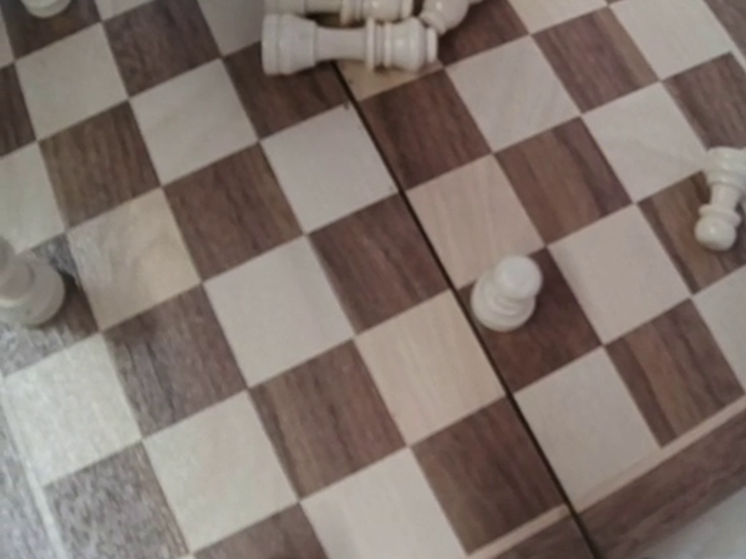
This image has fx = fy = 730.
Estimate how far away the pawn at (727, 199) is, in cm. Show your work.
True size ≈ 2.8 cm
Endpoints: (720, 249), (736, 149)
Apparent size = √((736 - 720)² + (249 - 149)²) = 101 px
Depth = focal length · true size / apparent size = 730 · 2.8 / 101 = 20.2 cm
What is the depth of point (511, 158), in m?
0.205
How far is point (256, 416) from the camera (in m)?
0.176
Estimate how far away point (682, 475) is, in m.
0.179
